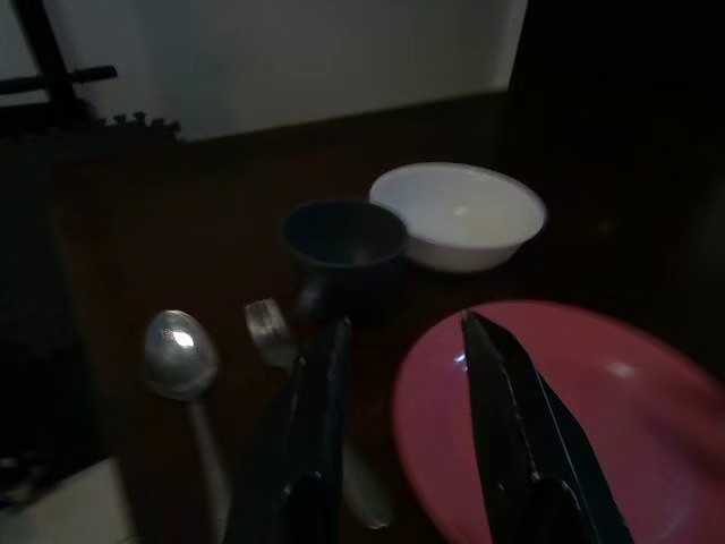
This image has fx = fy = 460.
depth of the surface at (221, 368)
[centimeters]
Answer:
31.9
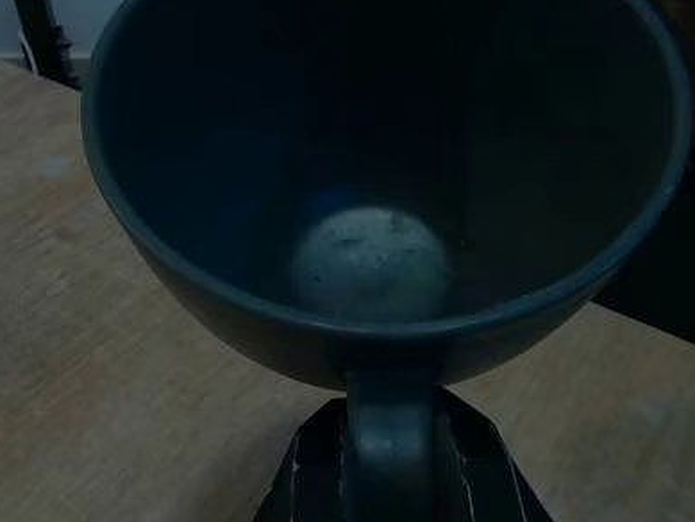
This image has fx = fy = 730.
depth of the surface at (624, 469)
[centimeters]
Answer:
21.7
